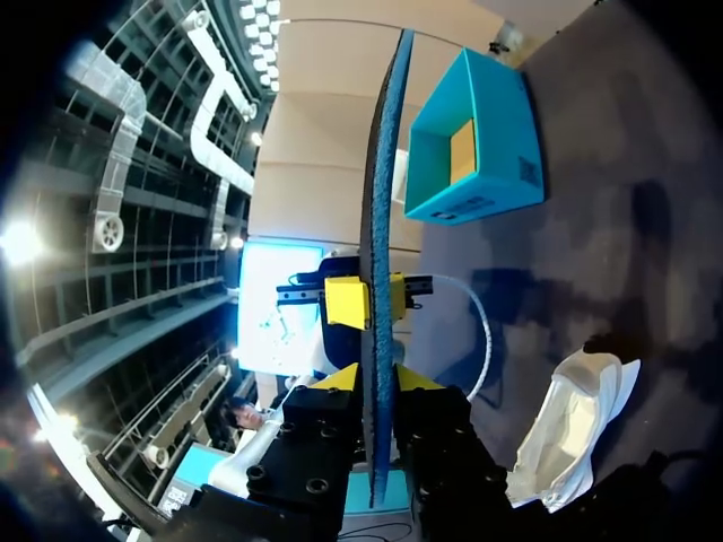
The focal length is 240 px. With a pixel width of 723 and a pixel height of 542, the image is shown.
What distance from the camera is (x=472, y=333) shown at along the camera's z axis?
49.9 centimetres

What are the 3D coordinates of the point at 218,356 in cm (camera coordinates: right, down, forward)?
(-460.1, 226.9, 549.3)

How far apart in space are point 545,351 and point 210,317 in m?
7.081

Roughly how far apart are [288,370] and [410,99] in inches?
104.94

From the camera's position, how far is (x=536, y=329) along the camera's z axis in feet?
1.029

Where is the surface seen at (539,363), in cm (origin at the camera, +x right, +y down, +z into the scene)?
(25.2, 13.3, 29.2)

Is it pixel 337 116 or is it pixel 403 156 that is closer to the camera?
pixel 403 156

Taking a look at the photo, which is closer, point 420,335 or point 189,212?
point 420,335

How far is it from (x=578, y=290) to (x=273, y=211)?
201.7 centimetres

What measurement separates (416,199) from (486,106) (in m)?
0.372

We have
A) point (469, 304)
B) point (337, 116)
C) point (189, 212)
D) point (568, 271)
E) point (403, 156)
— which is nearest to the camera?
point (568, 271)

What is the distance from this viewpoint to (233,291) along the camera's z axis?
5553 millimetres

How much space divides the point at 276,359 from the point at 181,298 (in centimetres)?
479.5

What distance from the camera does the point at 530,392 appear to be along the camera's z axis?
0.295 metres

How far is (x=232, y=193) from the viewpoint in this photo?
206.09 inches

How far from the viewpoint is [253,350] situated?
1644 mm

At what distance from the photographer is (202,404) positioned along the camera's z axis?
172.54 inches

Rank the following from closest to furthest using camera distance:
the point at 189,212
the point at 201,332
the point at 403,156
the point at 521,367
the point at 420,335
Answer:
the point at 521,367
the point at 420,335
the point at 403,156
the point at 189,212
the point at 201,332

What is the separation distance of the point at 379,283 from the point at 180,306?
6.302 meters

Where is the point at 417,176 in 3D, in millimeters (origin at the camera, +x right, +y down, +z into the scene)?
(113, -289, 631)

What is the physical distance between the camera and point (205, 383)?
4.533 m

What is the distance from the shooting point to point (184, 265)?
4.370 metres

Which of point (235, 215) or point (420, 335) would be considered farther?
point (235, 215)
